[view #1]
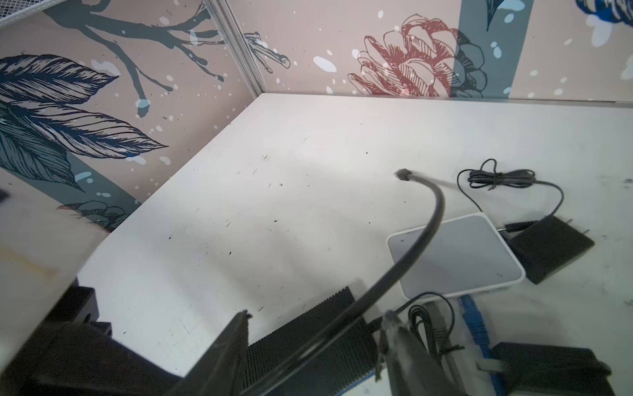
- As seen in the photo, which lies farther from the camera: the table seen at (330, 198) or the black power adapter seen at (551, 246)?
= table
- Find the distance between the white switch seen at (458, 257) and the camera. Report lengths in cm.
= 21.1
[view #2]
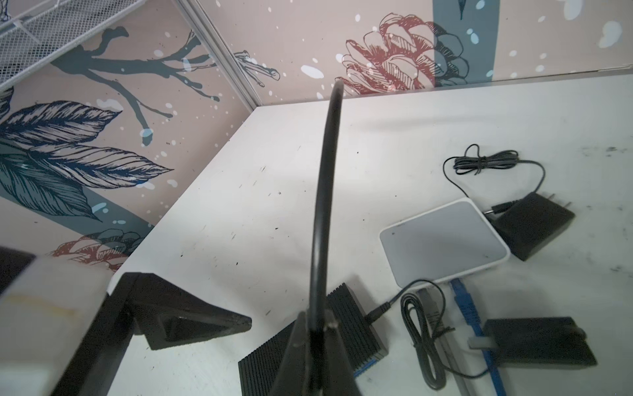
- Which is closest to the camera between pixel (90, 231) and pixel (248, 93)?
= pixel (90, 231)
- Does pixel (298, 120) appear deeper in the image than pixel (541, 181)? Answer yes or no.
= Yes
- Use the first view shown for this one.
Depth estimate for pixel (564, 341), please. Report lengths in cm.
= 17.2
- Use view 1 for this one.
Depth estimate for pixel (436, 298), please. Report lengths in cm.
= 19.8
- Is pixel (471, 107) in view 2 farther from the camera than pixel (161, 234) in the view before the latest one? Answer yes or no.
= No
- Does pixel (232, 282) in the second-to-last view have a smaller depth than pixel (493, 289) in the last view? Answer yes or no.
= No
